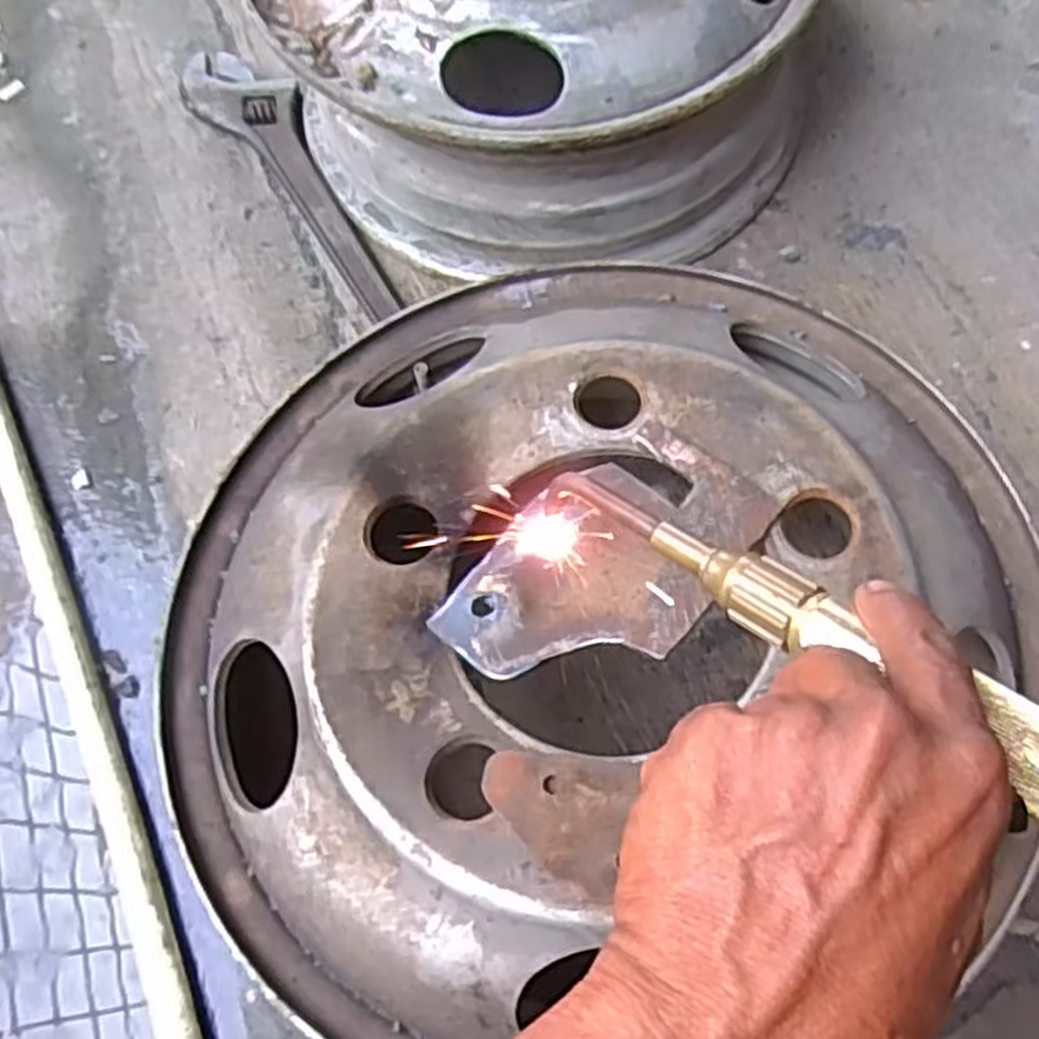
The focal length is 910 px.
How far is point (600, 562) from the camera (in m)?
0.406
